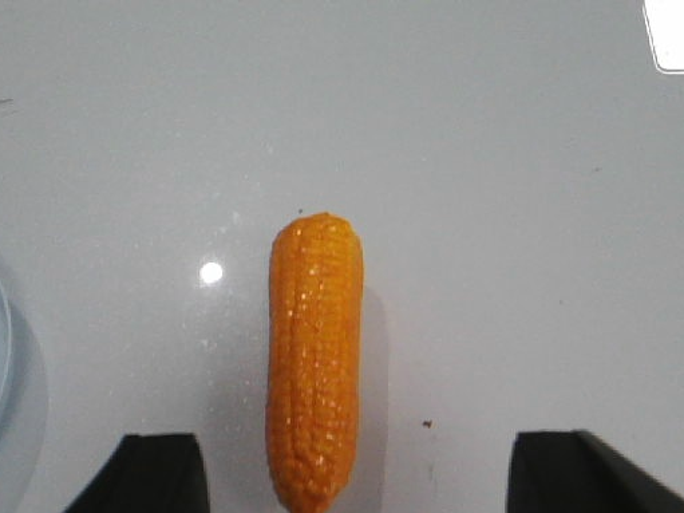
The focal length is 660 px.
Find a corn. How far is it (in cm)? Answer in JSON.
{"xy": [316, 255], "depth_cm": 29.4}
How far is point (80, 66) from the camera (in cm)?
41.5
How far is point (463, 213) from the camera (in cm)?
35.6
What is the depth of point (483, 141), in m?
0.379
